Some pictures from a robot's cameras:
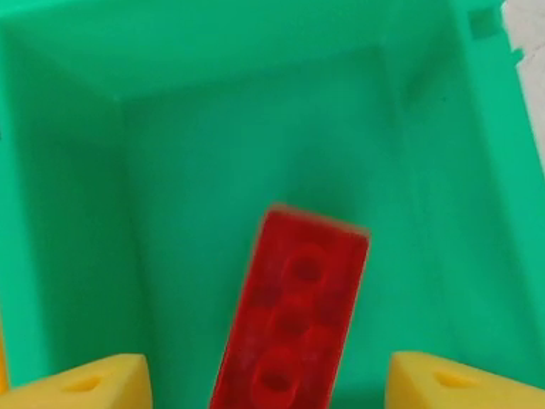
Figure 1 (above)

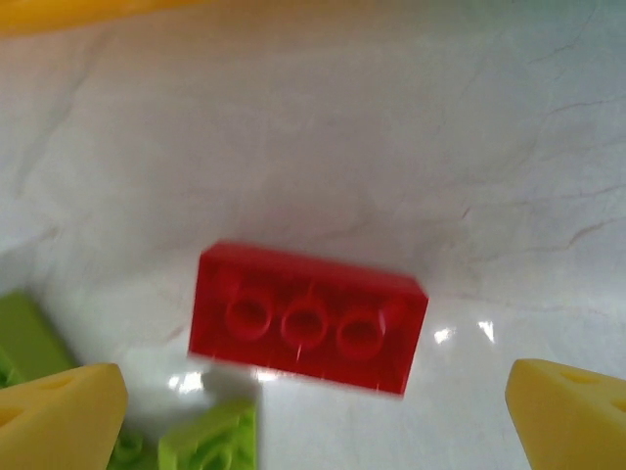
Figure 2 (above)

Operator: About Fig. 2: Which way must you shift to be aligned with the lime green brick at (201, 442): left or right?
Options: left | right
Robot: left
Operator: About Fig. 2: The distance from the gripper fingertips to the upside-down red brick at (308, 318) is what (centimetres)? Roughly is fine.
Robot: 2 centimeters
